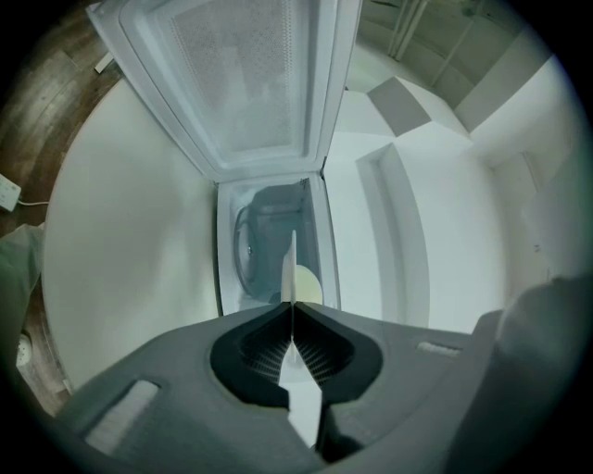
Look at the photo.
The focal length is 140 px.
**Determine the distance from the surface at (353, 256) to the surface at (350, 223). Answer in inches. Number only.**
6.3

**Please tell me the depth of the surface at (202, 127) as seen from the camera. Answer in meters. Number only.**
0.150

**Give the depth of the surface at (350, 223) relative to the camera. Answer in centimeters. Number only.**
64.1

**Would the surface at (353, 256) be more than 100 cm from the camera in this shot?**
No.

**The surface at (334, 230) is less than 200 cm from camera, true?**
Yes.

